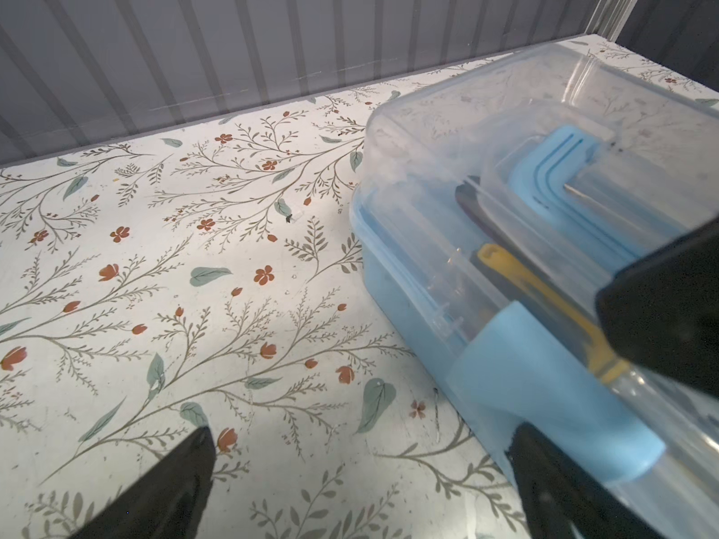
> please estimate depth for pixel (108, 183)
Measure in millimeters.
309 mm
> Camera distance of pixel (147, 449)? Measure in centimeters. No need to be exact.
18 cm
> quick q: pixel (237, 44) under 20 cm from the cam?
no
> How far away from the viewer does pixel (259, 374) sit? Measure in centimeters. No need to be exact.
20 cm
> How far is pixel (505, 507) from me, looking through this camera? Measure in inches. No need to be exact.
6 in
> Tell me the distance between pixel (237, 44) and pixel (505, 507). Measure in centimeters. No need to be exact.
48 cm
